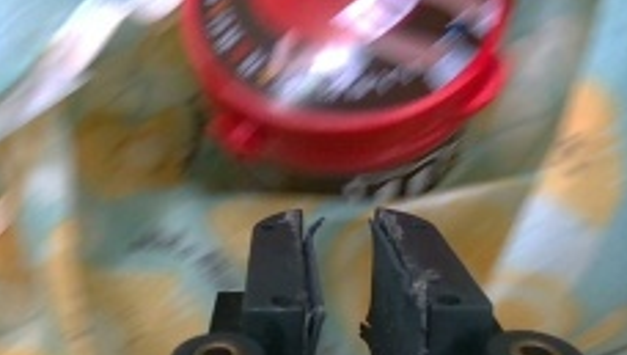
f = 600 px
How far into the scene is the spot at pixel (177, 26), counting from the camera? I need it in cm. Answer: 12.8 centimeters
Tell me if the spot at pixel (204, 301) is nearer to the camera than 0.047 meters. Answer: no
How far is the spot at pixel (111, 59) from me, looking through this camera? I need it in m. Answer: 0.119 meters
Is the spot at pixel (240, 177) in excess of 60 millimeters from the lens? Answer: yes
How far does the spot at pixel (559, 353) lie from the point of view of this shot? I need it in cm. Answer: 7.0 centimeters
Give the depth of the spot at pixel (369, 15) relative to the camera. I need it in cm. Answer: 11.5 centimeters
